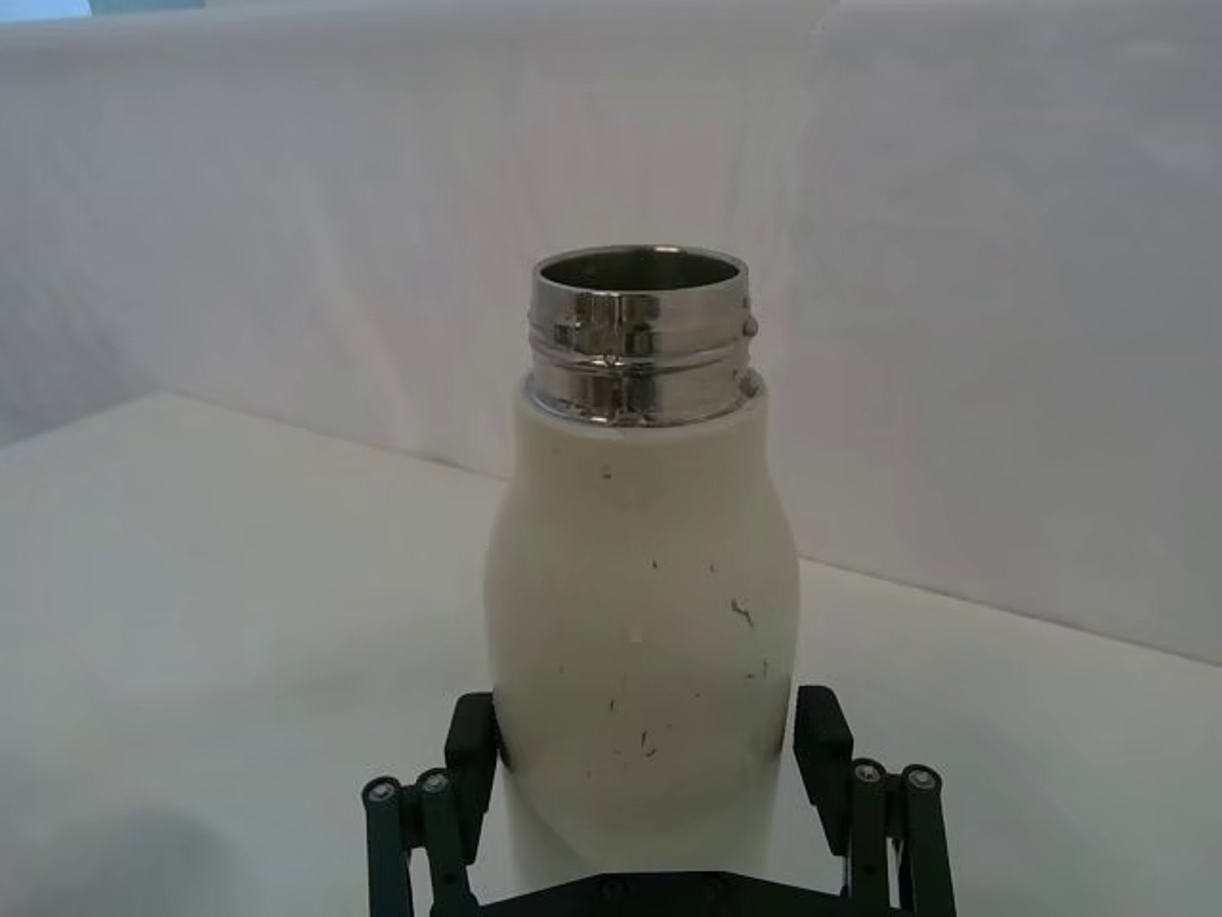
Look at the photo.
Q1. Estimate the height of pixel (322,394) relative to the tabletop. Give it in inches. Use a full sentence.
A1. Relative to the tabletop, the height of pixel (322,394) is 1.7 in.

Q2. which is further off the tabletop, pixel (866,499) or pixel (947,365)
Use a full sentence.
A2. The one that's higher is pixel (947,365).

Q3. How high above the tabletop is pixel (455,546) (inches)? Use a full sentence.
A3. Measured up from the tabletop, pixel (455,546) is at 0.0 in.

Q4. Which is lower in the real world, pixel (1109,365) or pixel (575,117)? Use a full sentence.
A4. The one that's lower is pixel (1109,365).

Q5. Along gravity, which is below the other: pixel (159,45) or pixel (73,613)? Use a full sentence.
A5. The one that's lower is pixel (73,613).

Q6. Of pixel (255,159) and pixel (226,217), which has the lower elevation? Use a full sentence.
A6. Of pixel (255,159) and pixel (226,217), pixel (226,217) is lower.

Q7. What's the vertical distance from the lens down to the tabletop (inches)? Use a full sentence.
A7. The lens's height over the tabletop is 10.1 in.

